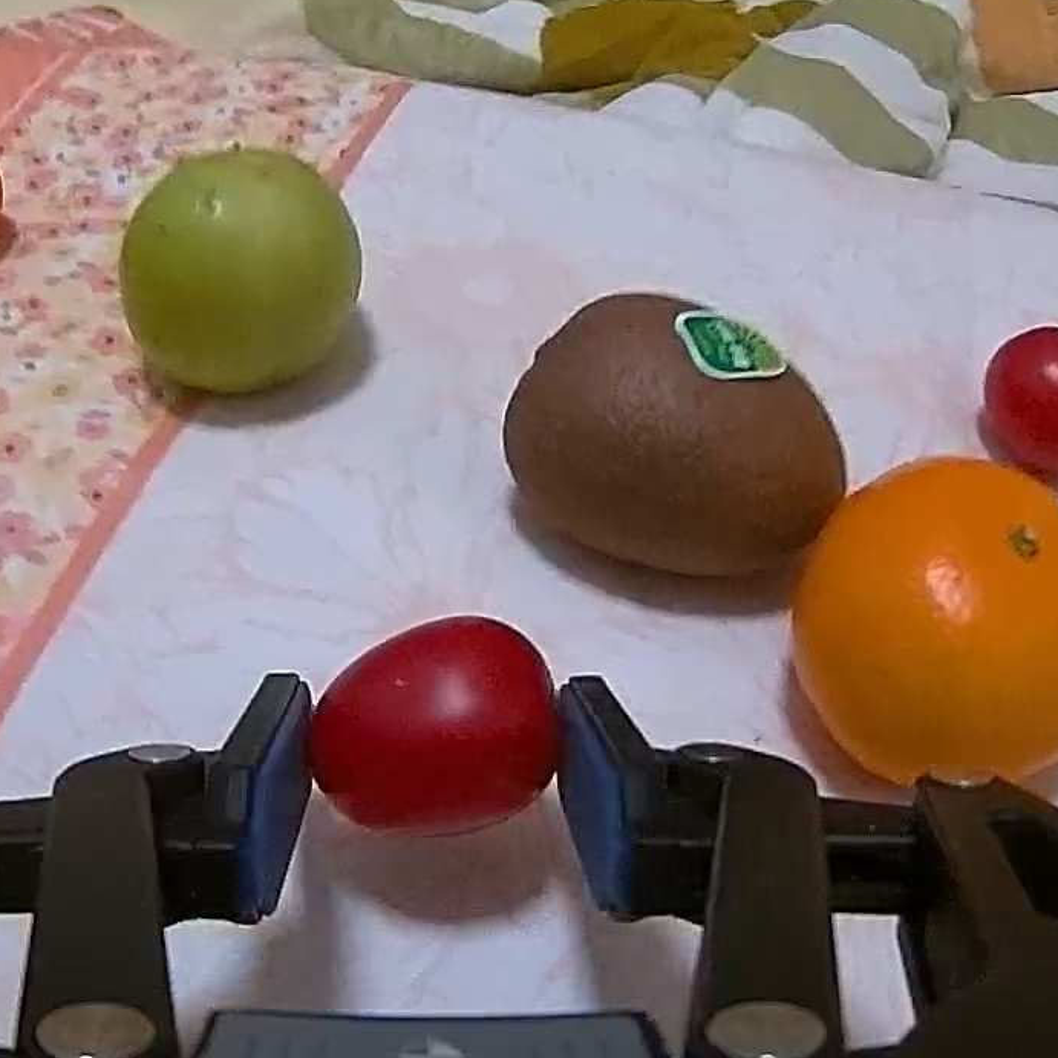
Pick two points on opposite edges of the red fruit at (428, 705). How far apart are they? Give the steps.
Actual size ≈ 2.6 cm
Edge pixels: (415, 626), (449, 833)
Apparent size = √((449 − 415)² + (833 − 626)²) = 210 px
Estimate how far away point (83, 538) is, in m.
0.217
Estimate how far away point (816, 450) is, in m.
0.194
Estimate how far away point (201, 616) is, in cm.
20.5
